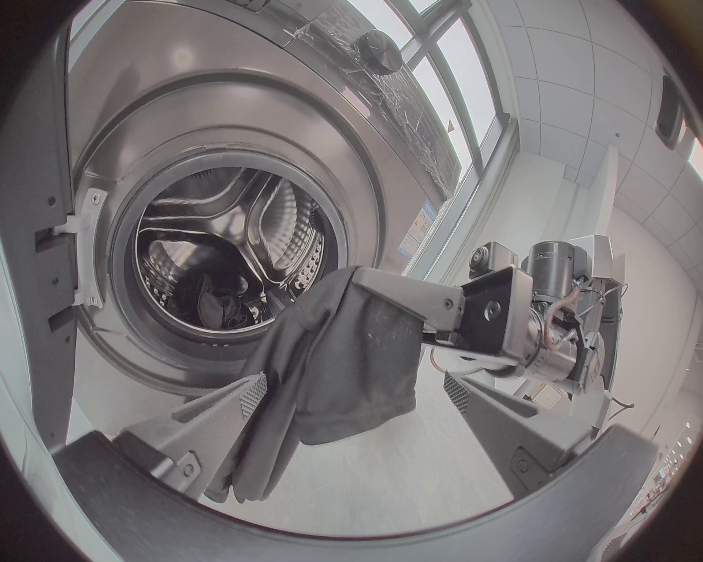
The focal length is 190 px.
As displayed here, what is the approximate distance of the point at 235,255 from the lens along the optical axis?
0.452 metres

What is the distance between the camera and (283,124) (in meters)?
0.153

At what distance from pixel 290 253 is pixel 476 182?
7.306ft

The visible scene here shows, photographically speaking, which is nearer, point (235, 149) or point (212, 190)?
point (235, 149)

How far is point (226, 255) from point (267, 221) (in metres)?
0.139

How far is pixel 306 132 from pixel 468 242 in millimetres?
2266

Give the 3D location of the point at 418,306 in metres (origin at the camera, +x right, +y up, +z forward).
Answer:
(0.037, -0.015, 0.101)

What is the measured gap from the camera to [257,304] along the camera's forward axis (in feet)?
1.809

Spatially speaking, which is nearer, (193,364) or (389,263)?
(193,364)

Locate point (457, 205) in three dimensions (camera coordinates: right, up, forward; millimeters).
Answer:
(1185, 836, 1872)

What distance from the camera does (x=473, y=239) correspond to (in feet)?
6.569

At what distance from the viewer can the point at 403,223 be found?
0.314m

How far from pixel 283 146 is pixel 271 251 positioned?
0.401m

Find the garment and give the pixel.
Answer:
[344, 366]

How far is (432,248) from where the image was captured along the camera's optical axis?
2026 mm

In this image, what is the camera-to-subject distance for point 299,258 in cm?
58.4

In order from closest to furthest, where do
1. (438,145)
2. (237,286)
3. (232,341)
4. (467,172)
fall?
1. (438,145)
2. (232,341)
3. (237,286)
4. (467,172)

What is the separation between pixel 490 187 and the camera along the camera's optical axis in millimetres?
1705
